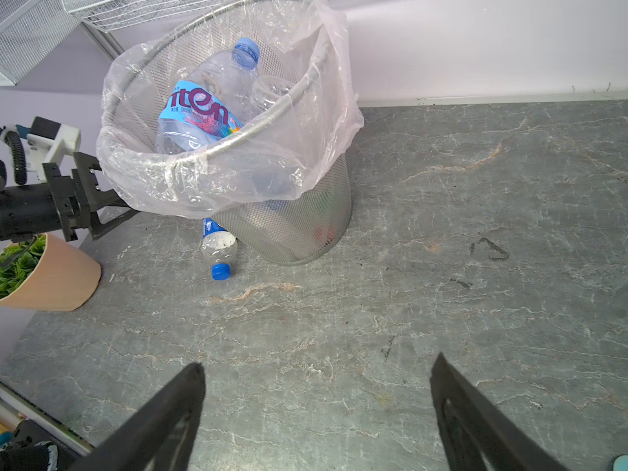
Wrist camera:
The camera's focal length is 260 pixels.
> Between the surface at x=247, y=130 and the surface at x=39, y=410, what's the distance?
25.0 inches
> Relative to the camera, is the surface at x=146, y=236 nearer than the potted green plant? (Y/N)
N
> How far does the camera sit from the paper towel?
This image doesn't seem to have a paper towel in it.
